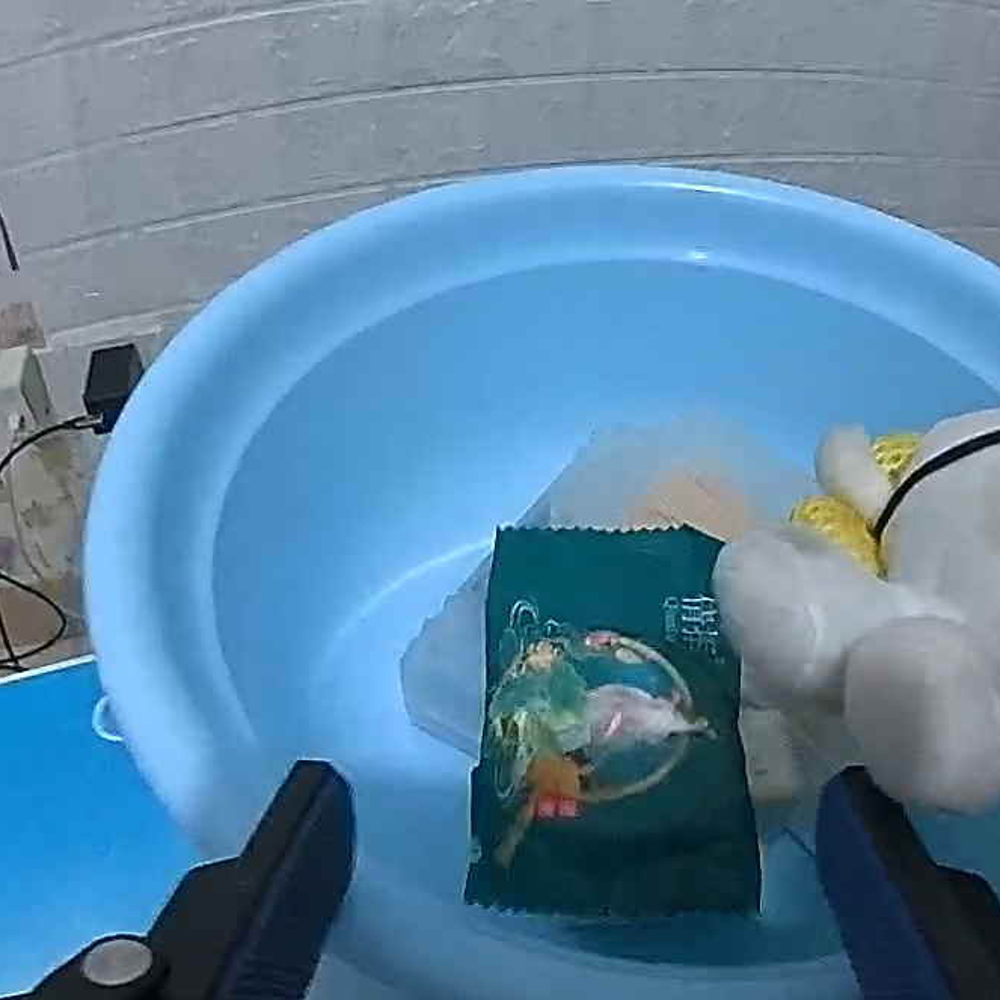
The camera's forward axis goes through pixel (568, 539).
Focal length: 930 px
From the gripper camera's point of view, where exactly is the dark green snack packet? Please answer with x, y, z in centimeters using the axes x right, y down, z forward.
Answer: (0.5, 4.6, 15.6)
